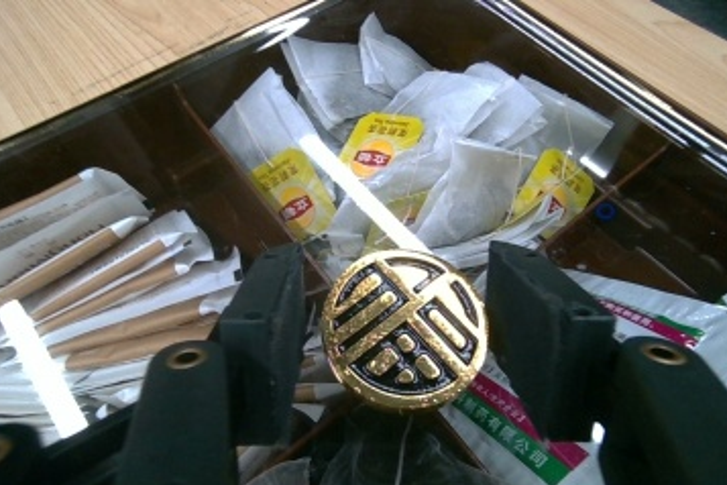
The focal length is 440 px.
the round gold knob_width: 2.9 cm
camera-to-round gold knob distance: 8.7 cm
